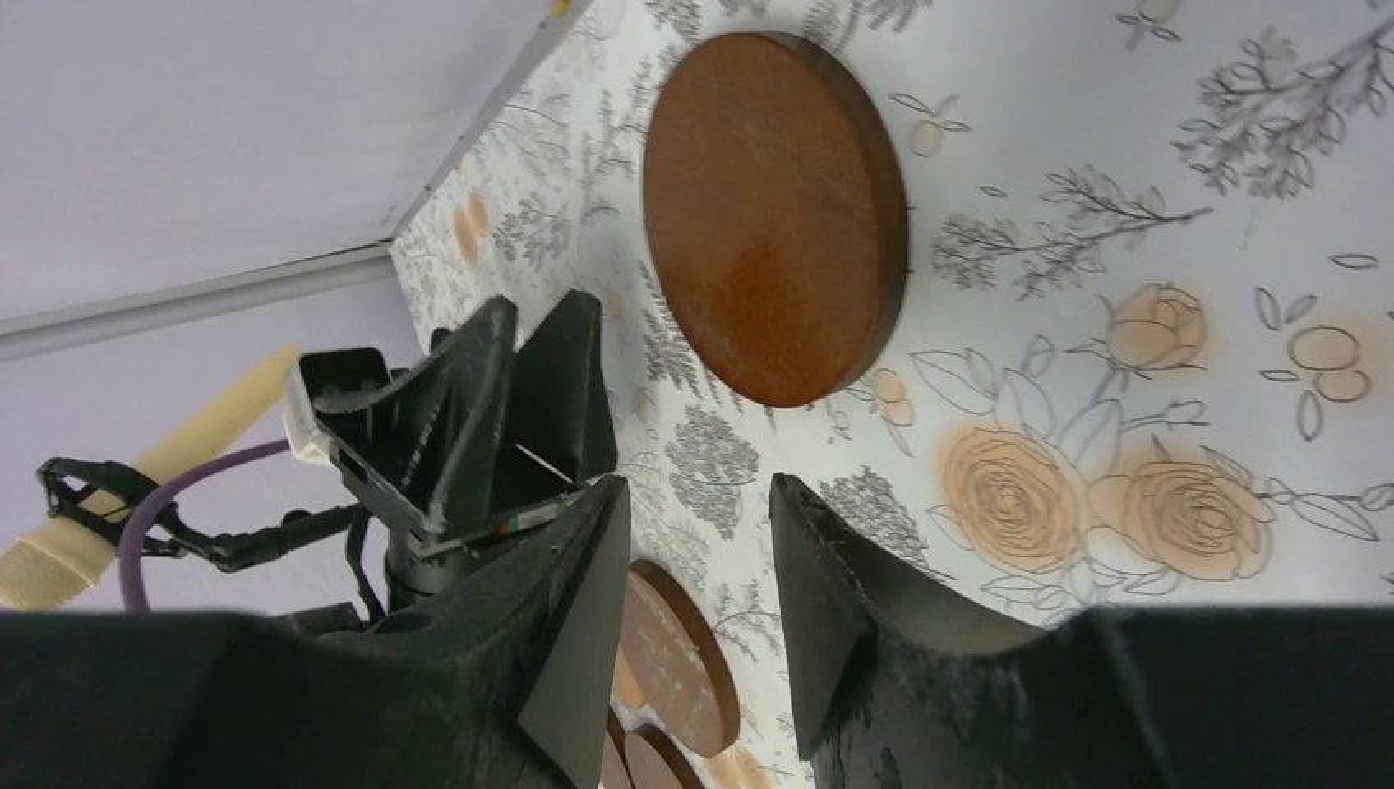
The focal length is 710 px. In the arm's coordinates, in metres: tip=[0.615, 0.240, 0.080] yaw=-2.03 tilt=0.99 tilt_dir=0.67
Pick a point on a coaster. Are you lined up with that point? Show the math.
Coaster: pixel (776, 214)
Going straight down, the gripper lands at: (929, 389)
Offset right in the image ≈ -0.048 m
Offset up in the image ≈ 0.039 m
Image right, in the arm's axes = (cos(yaw), sin(yaw)) = (cos(-2.03), sin(-2.03)) = (-0.443, -0.896)
Image up, in the arm's axes = (-sin(yaw), cos(yaw)) = (0.896, -0.443)
Move = offset right × image right + offset up × image up = -0.048 × (-0.443, -0.896) + 0.039 × (0.896, -0.443) = (0.056, 0.026) m
Target = tip + move = (0.615, 0.240) + (0.056, 0.026) = (0.671, 0.266) m
Length of the move = √(0.056² + 0.026²) = 0.062 m
Lined up (within 0.02 m)? 0.062 ≥ 0.02, so no
